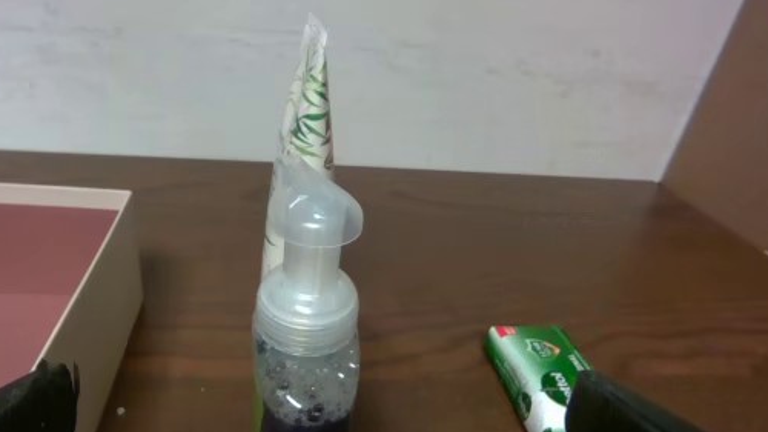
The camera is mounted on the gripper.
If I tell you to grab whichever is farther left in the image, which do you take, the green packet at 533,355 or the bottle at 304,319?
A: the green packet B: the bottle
B
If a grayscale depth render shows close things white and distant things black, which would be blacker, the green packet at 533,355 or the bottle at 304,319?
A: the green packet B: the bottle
A
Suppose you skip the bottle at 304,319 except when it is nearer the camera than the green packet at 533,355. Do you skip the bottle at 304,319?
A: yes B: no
B
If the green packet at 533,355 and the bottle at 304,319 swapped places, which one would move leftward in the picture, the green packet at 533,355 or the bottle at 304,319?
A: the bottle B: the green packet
B
